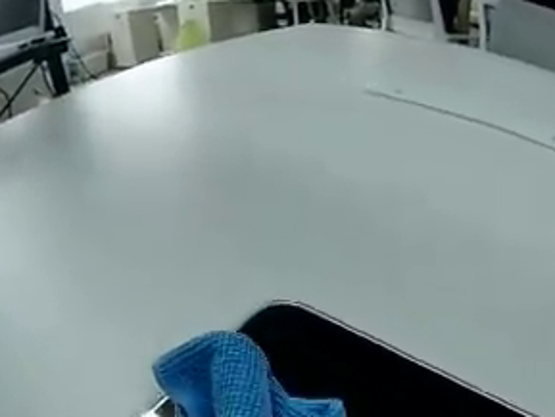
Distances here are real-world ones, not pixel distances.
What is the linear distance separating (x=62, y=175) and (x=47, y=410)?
24.4 centimetres

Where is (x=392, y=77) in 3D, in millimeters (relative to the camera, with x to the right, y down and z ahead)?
(169, -194, 557)

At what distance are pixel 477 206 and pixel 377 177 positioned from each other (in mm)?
76

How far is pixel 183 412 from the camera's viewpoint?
0.116 m

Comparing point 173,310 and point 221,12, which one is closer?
point 173,310

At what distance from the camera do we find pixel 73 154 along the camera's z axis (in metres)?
0.369

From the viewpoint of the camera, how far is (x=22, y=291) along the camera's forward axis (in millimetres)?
200

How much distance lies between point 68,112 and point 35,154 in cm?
15.5

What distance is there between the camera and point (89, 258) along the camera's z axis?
0.731ft

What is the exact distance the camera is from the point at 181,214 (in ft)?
0.851

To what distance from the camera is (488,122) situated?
0.414m

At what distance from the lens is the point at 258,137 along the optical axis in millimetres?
365

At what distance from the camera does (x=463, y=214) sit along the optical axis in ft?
0.827

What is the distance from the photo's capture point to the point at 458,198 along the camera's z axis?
0.269 metres

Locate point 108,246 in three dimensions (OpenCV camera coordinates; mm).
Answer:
(-103, 22, 232)

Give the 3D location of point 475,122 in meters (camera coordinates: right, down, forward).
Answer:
(0.225, -0.105, 0.417)

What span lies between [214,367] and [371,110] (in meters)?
0.371

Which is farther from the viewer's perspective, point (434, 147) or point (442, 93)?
point (442, 93)

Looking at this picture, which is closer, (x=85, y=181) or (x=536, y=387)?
(x=536, y=387)

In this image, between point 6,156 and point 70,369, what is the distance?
1.180 feet

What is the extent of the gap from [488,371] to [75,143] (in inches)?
16.60

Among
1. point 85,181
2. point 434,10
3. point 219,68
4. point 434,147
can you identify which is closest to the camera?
point 85,181

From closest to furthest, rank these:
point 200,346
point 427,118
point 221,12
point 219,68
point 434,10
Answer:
point 200,346
point 427,118
point 219,68
point 434,10
point 221,12
